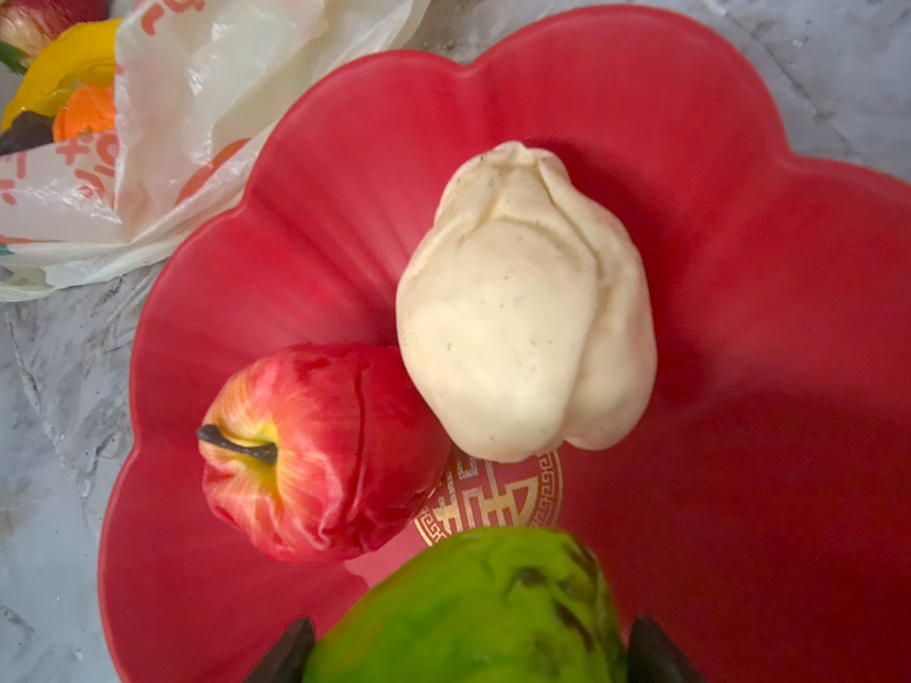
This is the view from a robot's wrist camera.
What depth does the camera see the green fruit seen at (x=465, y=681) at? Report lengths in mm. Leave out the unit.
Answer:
65
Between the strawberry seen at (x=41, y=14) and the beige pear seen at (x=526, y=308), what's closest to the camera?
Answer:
beige pear
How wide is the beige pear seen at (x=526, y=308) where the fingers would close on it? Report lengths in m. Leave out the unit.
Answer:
0.062
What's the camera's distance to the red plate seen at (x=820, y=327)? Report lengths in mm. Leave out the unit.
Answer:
109
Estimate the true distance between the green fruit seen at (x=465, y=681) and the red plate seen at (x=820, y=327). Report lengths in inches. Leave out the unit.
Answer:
4.2
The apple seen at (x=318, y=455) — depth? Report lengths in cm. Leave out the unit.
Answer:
11.5
